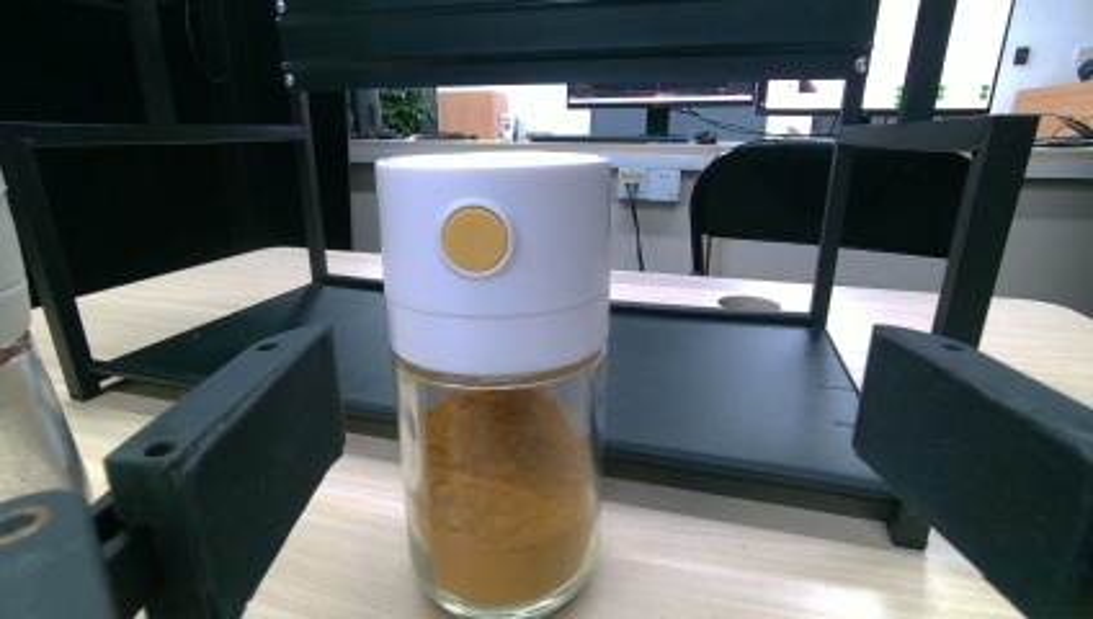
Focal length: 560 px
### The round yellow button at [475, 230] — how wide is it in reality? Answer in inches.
0.6in

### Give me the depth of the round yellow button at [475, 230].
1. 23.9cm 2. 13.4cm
2

